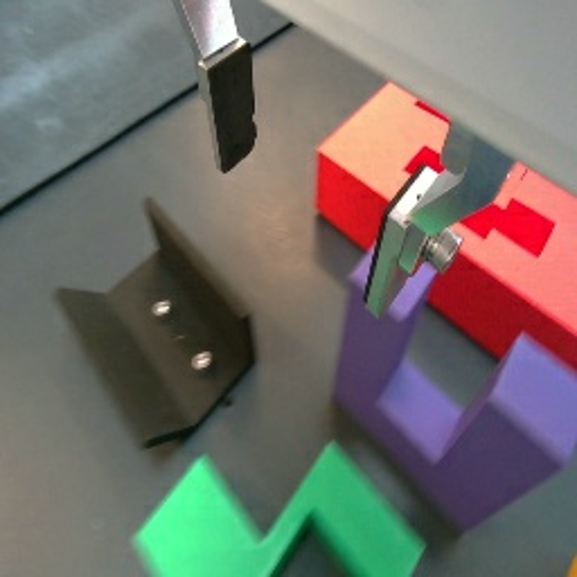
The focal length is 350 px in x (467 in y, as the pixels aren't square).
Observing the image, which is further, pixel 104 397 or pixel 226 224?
pixel 226 224

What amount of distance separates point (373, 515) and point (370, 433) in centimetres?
5.4

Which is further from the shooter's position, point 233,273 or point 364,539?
point 233,273

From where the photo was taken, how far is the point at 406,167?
0.286 m

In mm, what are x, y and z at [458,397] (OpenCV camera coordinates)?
(123, 57, 244)

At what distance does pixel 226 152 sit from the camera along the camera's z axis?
15.5 centimetres

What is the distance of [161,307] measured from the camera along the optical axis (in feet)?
0.883

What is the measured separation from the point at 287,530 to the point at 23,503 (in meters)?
0.169

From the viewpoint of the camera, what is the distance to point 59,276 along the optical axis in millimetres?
304

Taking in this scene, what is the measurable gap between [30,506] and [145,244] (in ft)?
0.557

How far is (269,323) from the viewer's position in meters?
0.277

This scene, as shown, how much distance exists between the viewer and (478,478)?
17.0cm

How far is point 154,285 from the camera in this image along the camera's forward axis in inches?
11.36

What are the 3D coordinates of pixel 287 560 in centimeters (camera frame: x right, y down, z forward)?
(0.3, 11.5, 19.6)

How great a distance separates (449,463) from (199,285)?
178 mm

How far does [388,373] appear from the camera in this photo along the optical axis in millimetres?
194

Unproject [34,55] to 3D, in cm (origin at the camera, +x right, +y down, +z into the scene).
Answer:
(-25.3, -17.9, 35.6)

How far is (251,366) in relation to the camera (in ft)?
0.851

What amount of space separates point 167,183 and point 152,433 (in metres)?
0.215

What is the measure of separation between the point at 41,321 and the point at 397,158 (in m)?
0.304

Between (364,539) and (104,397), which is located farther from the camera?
(104,397)

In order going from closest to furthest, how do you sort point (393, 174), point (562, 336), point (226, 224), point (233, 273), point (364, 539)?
1. point (364, 539)
2. point (562, 336)
3. point (393, 174)
4. point (233, 273)
5. point (226, 224)

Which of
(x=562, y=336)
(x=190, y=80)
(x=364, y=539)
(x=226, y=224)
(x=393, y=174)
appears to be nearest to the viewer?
(x=364, y=539)
